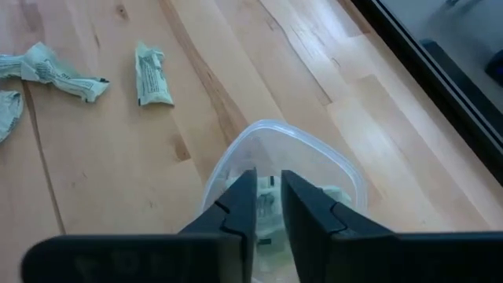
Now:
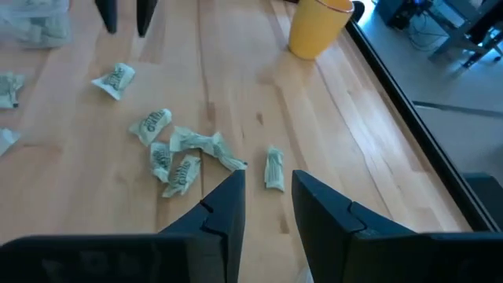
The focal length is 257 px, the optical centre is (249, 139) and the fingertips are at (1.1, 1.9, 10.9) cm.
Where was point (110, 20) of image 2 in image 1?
out of view
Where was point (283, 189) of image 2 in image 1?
[171, 102]
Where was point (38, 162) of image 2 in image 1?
out of view
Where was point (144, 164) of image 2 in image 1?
out of view
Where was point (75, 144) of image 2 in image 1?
out of view
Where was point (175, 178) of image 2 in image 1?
out of view
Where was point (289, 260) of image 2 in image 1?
[195, 191]
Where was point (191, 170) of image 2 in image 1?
[3, 111]
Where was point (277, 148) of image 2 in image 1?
[151, 48]
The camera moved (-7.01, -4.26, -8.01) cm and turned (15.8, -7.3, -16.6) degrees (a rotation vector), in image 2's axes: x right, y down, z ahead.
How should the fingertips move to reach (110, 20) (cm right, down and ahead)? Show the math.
In image 1: out of view, so can't triangulate
Depth by eye ≈ 24.5 cm
Right of the camera ≈ -13.4 cm
Down from the camera ≈ -11.6 cm
Offset = (right, down, depth) − fingertips = (-13.4, -11.6, 24.5) − (1.1, 1.9, 10.9) = (-14.5, -13.5, 13.6) cm
Would closing now pinch that exact spot? no
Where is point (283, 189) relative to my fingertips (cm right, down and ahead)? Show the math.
In image 1: (171, 102)
Lens distortion: small
With the camera's turn undone = (171, 102) rotated by (-15.8, 7.3, 16.6) degrees = (209, 157)
Disparity in x = 209 − 283 = -74 px
Pixels from centre = 209 − 249 = -40 px
Depth = (focal length × move right − pixels from centre × move ahead) / disparity = (257 × (-7.01) − (-40) × (-8.01)) / (-74) = (-1801.57 − 320.4) / (-74) = -2121.97 / (-74) = 28.7 cm
Right of the camera = (x − centre x) × depth / focal length = (283 − 249) × 28.7 / 257 = 3.8 cm
Down from the camera = (y − centre y) × depth / focal length = (189 − 139) × 28.7 / 257 = 5.6 cm
Offset = (right, down, depth) − fingertips = (3.8, 5.6, 28.7) − (1.1, 1.9, 10.9) = (2.7, 3.7, 17.8) cm
Would closing now pinch that exact spot? no
